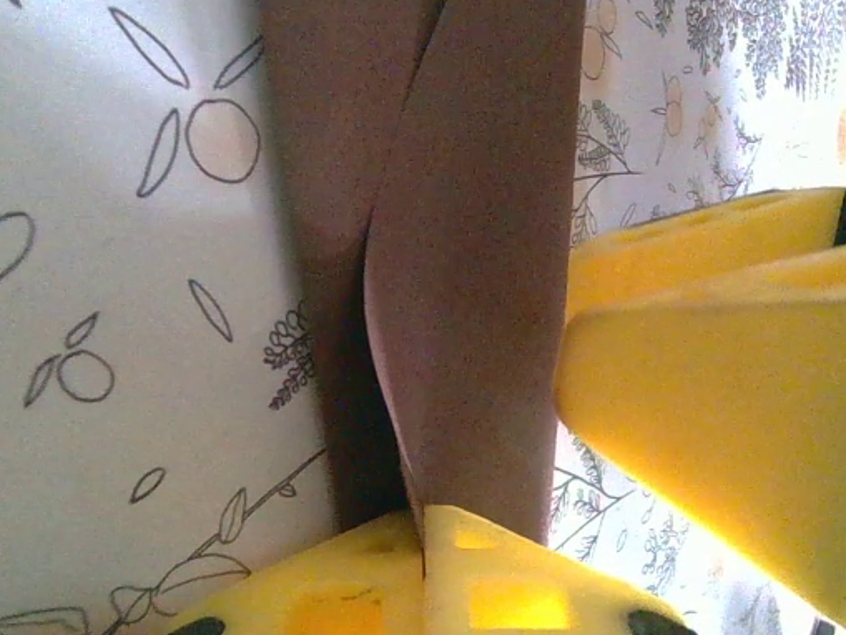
Operator: Along the gripper's axis, how far is the folded brown paper sheet seen at (457,221) ahead of the jaws in mm?
Robot: 22 mm
Operator: Find how much the folded brown paper sheet seen at (457,221) is above or below the end effector axis, per the wrist camera. (in mm)
Robot: Up: 41 mm
